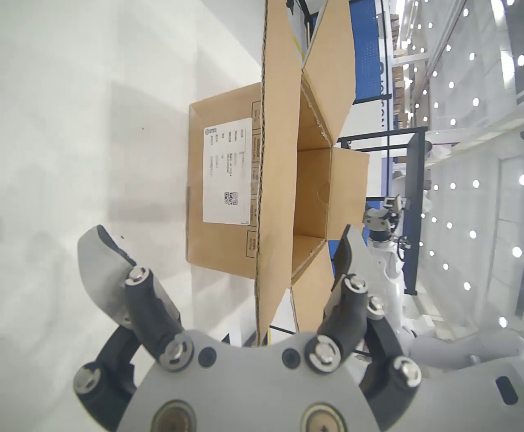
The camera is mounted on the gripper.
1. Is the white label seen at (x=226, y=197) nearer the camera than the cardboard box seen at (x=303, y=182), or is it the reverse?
white label
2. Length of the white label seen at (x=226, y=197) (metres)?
0.126
